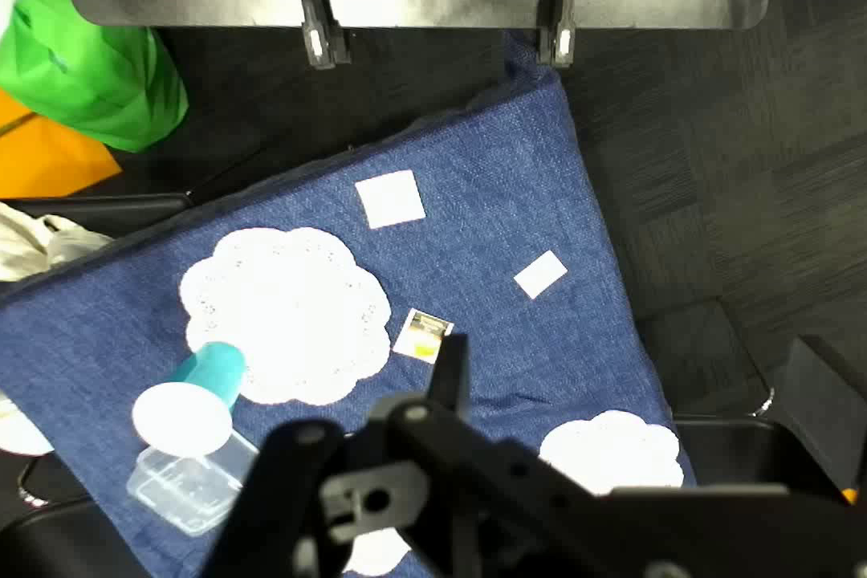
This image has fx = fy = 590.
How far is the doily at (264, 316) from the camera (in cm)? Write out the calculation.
True span ≈ 23.4 cm
Endpoints: (190, 316), (388, 316)
Apparent span = 388 - 190 = 198 px
Depth = focal length × true span / apparent span = 590 × 23.4 / 198 = 69.7 cm
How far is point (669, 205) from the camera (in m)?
1.597
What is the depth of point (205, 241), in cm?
67.0
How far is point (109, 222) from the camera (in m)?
0.898
